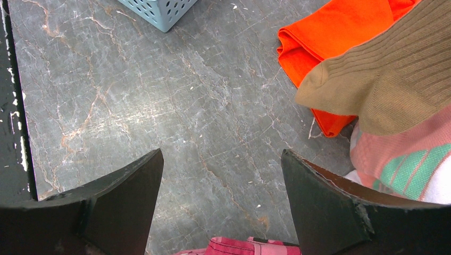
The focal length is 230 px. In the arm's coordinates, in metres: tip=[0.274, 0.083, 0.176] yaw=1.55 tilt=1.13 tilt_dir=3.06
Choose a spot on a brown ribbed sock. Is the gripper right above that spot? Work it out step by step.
Brown ribbed sock: pixel (384, 83)
Spot straight below the gripper: (207, 169)
Offset right in the image ≈ 0.116 m
Offset up in the image ≈ 0.050 m
Image right, in the arm's axes = (cos(yaw), sin(yaw)) = (cos(1.55), sin(1.55)) = (0.021, 1.000)
Image up, in the arm's axes = (-sin(yaw), cos(yaw)) = (-1.000, 0.021)
Move = offset right × image right + offset up × image up = 0.116 × (0.021, 1.000) + 0.050 × (-1.000, 0.021) = (-0.048, 0.117) m
Goal = tip + move = (0.274, 0.083) + (-0.048, 0.117) = (0.226, 0.200) m
Length of the move = √((-0.048)² + 0.117²) = 0.126 m
Lined up (within 0.02 m)? 0.126 ≥ 0.02, so no
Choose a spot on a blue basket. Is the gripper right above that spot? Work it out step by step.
Blue basket: pixel (161, 11)
Spot straight below the gripper: (207, 169)
Offset right in the image ≈ -0.065 m
Offset up in the image ≈ 0.195 m
Image right, in the arm's axes = (cos(yaw), sin(yaw)) = (cos(1.55), sin(1.55)) = (0.021, 1.000)
Image up, in the arm's axes = (-sin(yaw), cos(yaw)) = (-1.000, 0.021)
Move = offset right × image right + offset up × image up = -0.065 × (0.021, 1.000) + 0.195 × (-1.000, 0.021) = (-0.196, -0.061) m
Goal = tip + move = (0.274, 0.083) + (-0.196, -0.061) = (0.078, 0.022) m
Length of the move = √((-0.196)² + (-0.061)²) = 0.205 m
Lined up (within 0.02 m)? 0.205 ≥ 0.02, so no
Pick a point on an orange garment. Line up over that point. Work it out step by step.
Orange garment: pixel (350, 20)
Spot straight below the gripper: (207, 169)
Offset right in the image ≈ 0.211 m
Offset up in the image ≈ 0.221 m
Image right, in the arm's axes = (cos(yaw), sin(yaw)) = (cos(1.55), sin(1.55)) = (0.021, 1.000)
Image up, in the arm's axes = (-sin(yaw), cos(yaw)) = (-1.000, 0.021)
Move = offset right × image right + offset up × image up = 0.211 × (0.021, 1.000) + 0.221 × (-1.000, 0.021) = (-0.217, 0.216) m
Goal = tip + move = (0.274, 0.083) + (-0.217, 0.216) = (0.057, 0.299) m
Length of the move = √((-0.217)² + 0.216²) = 0.306 m
Lined up to begin with (within 0.02 m)? 0.306 ≥ 0.02, so no
